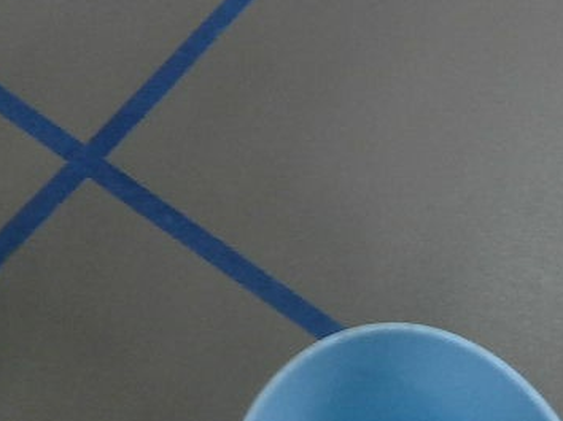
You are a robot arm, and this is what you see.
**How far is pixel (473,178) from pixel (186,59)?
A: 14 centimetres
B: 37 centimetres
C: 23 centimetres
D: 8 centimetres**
A

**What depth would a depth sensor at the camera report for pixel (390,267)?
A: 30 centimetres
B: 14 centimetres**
A

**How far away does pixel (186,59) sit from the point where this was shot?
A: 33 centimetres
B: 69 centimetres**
A

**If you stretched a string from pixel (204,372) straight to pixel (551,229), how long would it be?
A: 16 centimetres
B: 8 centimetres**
A

